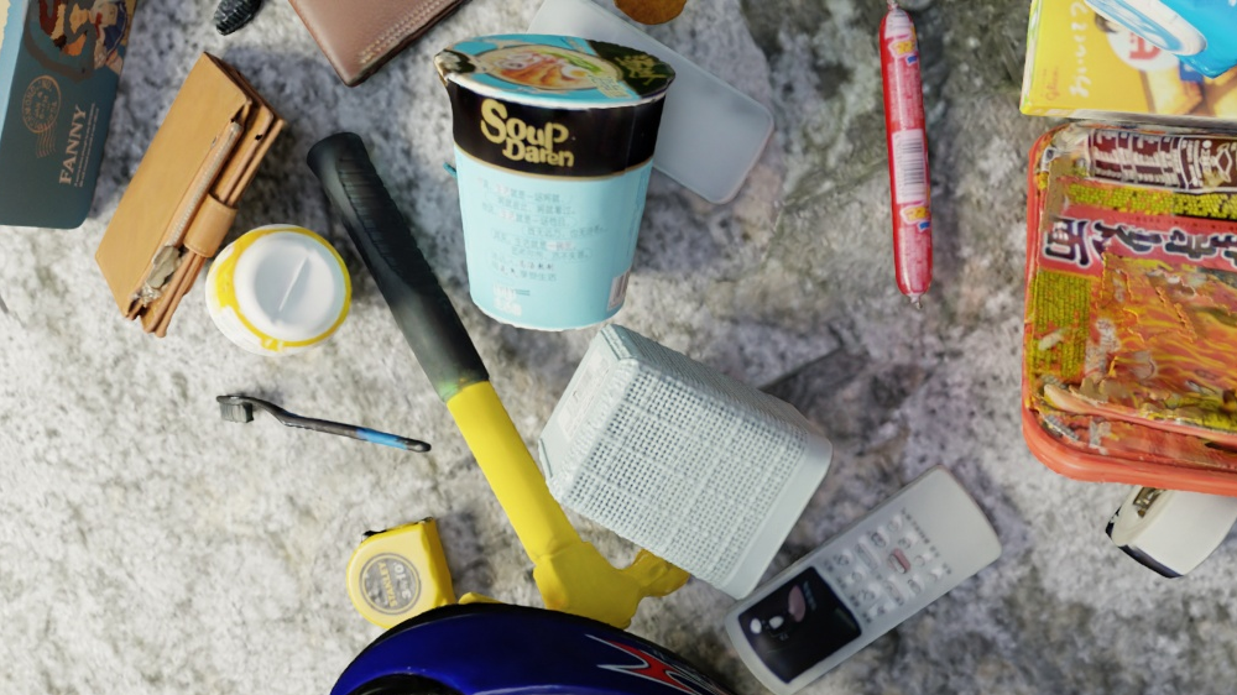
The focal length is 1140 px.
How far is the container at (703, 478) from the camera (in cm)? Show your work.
Opposite edges: (562, 393), (796, 521)
Physical size ≈ 13.1 cm
Apparent size = √((796 - 562)² + (521 - 393)²) = 267 px
Distance from the camera = focal length · physical size / apparent size = 1140 · 13.1 / 267 = 55.9 cm
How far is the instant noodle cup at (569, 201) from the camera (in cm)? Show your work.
Opposite edges: (554, 35), (554, 332)
Physical size ≈ 14.4 cm
Apparent size = 332 - 35 = 297 px
Distance from the camera = focal length · physical size / apparent size = 1140 · 14.4 / 297 = 55.3 cm
